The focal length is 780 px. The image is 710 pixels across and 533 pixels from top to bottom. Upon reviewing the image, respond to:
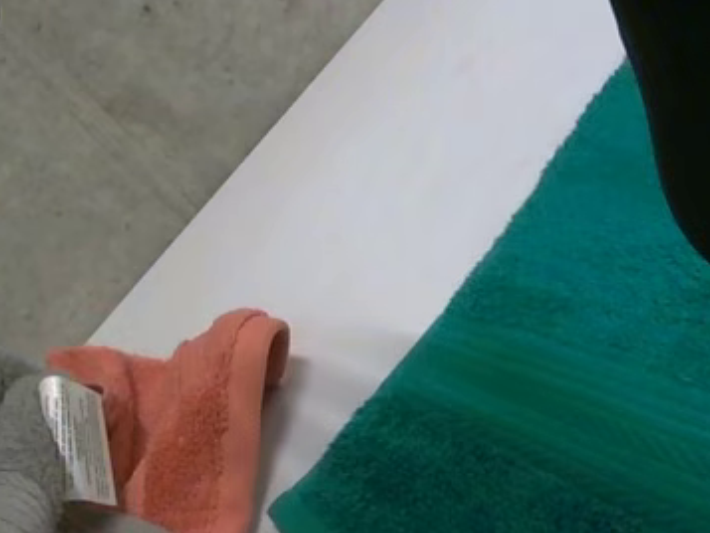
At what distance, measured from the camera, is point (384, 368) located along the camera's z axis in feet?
1.049

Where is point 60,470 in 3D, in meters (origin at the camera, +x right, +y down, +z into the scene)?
(-0.101, 0.070, 0.264)

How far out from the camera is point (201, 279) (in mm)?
539

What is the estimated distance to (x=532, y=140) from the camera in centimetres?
36.7

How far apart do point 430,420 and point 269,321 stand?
3.63 inches

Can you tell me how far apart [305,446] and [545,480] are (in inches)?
4.42

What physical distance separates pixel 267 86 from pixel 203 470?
46.5cm

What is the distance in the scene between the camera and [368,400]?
0.301 metres

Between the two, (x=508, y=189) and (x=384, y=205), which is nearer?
(x=508, y=189)

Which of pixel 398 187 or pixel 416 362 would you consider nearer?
pixel 416 362

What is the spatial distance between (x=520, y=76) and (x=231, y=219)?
25.6cm

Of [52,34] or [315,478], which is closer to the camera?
[315,478]

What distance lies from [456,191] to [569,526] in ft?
0.626

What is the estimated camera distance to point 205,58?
26.25 inches

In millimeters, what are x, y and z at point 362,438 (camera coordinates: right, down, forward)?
(2, 61, 288)

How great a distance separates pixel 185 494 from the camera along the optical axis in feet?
0.985

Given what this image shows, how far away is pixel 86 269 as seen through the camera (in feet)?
2.063

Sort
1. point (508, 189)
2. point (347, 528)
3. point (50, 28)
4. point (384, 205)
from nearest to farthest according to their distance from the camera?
point (347, 528) → point (508, 189) → point (384, 205) → point (50, 28)

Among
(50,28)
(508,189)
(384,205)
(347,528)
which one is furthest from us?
(50,28)

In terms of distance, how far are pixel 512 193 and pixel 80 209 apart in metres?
0.402

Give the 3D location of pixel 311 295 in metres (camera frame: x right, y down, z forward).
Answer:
(-0.023, 0.014, 0.405)

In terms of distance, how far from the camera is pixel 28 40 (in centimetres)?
58.7

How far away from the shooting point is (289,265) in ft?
1.480
